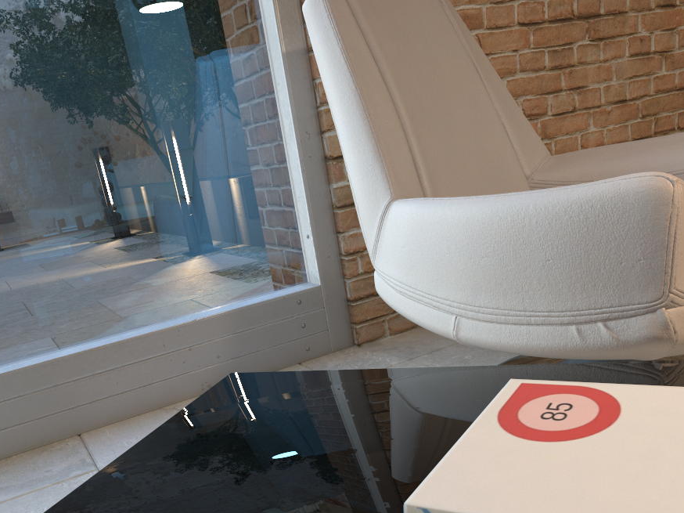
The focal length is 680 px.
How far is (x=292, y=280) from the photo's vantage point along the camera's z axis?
7.20 ft

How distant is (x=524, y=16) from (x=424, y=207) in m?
1.35

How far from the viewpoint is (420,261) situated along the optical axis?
4.49 ft

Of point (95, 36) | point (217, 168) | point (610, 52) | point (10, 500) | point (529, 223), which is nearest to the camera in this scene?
point (529, 223)

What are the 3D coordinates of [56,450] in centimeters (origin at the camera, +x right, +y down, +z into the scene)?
(-76, 51, 174)

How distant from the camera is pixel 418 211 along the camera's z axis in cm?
138

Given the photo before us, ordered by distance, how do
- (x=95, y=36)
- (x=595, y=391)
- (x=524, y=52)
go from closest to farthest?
1. (x=595, y=391)
2. (x=95, y=36)
3. (x=524, y=52)

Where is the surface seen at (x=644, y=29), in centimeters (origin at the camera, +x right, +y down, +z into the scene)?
(110, -80, 273)

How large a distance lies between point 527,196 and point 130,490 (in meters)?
0.76

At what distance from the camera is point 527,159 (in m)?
1.90

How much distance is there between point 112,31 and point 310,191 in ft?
2.21

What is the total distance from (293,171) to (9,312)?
3.01 ft

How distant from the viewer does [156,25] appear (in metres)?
1.96

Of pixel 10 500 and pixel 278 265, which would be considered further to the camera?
pixel 278 265

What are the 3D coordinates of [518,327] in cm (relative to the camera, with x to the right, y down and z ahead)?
(30, 12, 116)

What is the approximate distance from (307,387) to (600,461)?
0.49 meters

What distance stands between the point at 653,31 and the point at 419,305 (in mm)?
1906

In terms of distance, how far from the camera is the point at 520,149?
1903mm

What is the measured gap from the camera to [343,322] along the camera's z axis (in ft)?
7.30

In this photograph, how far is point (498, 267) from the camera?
46.2 inches

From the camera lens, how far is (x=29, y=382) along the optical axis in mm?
1762

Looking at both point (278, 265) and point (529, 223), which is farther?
point (278, 265)

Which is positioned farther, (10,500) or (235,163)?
(235,163)
